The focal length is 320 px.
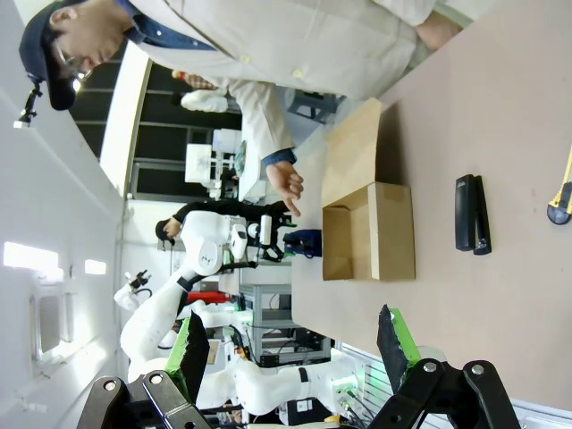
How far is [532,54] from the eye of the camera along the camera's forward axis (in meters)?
0.32

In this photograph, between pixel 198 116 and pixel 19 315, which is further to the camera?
pixel 198 116

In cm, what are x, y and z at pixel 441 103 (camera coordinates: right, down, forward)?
(28.3, -22.7, 52.0)

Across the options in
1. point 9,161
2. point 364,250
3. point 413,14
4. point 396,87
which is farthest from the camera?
point 9,161

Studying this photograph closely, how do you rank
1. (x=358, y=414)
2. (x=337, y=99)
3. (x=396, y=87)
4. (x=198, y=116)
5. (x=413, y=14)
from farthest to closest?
(x=198, y=116), (x=337, y=99), (x=358, y=414), (x=396, y=87), (x=413, y=14)

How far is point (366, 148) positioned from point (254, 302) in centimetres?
193.8

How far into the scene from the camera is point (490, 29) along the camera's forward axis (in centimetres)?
38.3

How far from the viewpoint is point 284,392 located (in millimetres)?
904

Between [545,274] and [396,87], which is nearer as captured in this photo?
[545,274]

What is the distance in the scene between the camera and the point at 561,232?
30.2 cm

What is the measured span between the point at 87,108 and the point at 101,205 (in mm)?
3155

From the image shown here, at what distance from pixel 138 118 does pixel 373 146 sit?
722.7 cm

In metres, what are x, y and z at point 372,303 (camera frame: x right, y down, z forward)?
(0.199, 0.175, 0.723)

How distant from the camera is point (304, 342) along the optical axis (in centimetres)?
289.7

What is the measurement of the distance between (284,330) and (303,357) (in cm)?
45.2

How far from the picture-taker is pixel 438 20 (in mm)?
515

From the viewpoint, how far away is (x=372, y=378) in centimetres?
90.6

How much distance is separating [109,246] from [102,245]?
509 millimetres

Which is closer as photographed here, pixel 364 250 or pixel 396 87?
pixel 396 87

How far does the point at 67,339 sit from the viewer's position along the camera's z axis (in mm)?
2760

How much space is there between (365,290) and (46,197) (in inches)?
115.80

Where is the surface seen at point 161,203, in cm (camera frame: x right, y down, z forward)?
(-256.2, -50.0, 638.9)

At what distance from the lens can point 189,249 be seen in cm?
90.3
